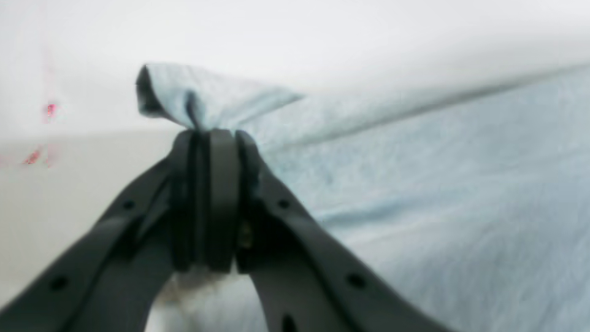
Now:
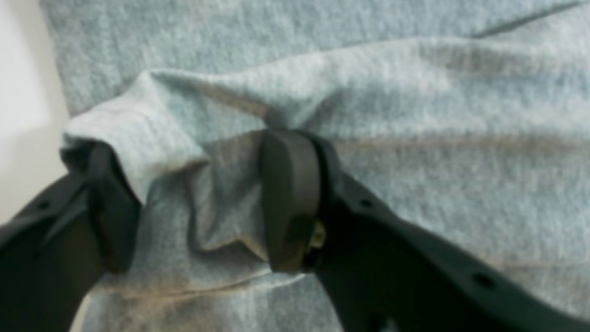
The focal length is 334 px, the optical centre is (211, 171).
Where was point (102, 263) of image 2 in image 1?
on the gripper
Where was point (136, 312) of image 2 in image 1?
out of view
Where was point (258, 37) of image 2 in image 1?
out of view
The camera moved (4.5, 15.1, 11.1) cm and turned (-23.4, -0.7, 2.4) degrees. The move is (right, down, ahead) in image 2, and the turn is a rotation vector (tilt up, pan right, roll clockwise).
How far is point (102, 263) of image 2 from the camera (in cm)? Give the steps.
Same point in image 1: it moves with the camera, so can't triangulate
Depth by eye: about 9.6 cm
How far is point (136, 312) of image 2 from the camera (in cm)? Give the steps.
Same point in image 1: out of view, so can't triangulate
Depth by eye: about 12.0 cm
